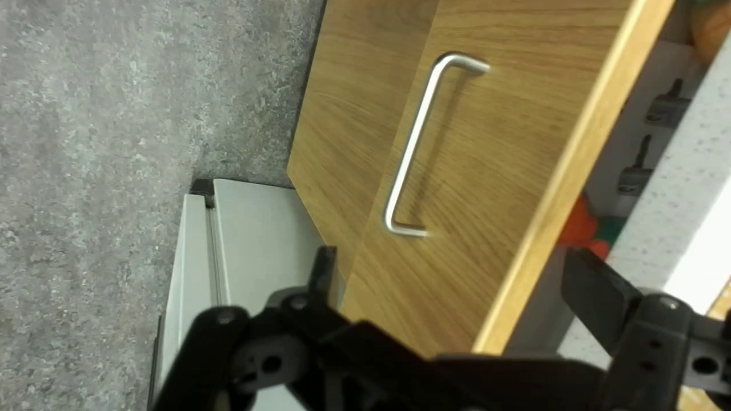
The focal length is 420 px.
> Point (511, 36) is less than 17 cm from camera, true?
No.
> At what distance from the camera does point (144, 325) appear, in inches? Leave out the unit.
41.2
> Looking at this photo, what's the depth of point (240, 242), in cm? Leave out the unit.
72.9
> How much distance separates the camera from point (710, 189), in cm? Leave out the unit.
17.2
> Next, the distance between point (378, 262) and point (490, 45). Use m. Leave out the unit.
0.182
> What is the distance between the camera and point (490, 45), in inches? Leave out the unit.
10.7
